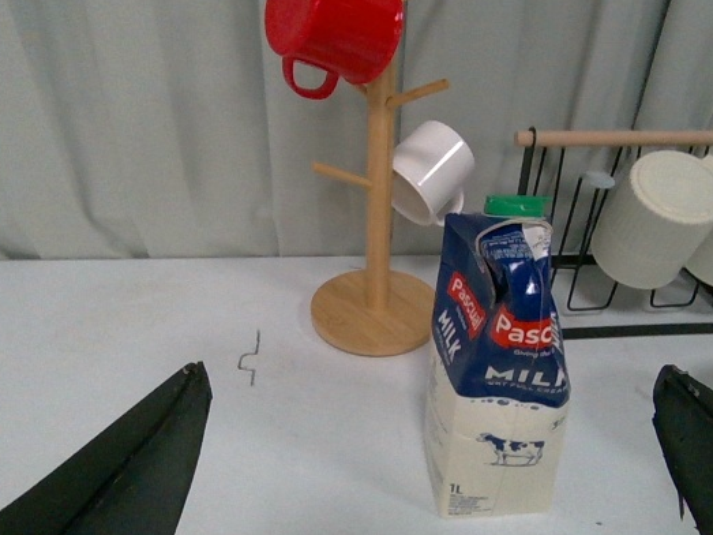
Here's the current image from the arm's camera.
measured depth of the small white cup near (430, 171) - 449 millimeters
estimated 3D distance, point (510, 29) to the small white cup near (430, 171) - 142 millimeters
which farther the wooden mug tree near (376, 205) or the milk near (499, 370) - the wooden mug tree
